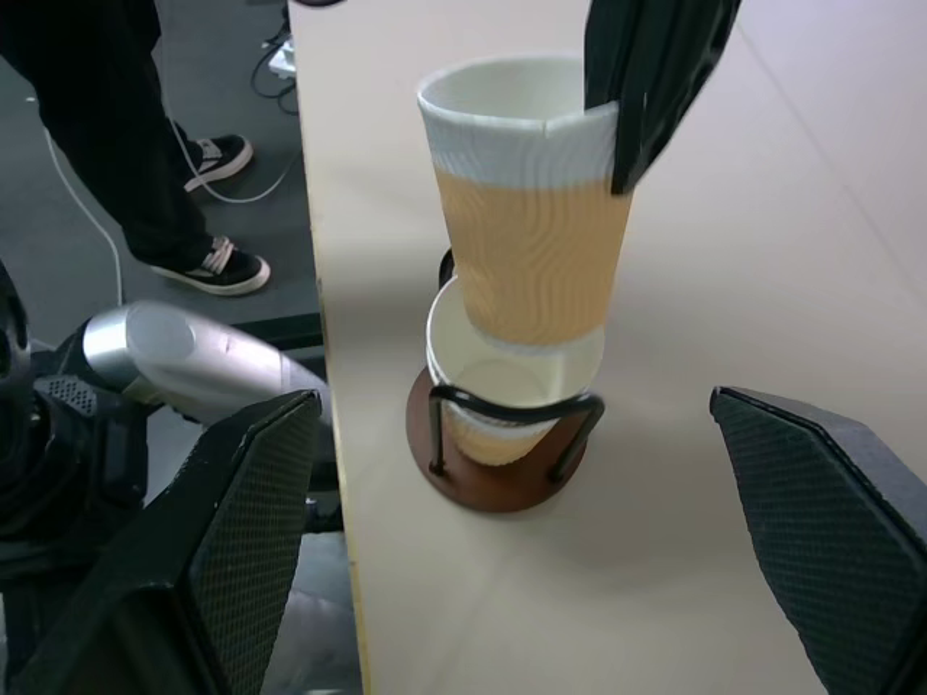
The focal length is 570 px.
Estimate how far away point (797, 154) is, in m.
0.454
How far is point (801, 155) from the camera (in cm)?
45.3
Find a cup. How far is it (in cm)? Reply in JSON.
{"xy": [523, 159], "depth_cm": 15.4}
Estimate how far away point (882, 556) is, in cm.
6.3
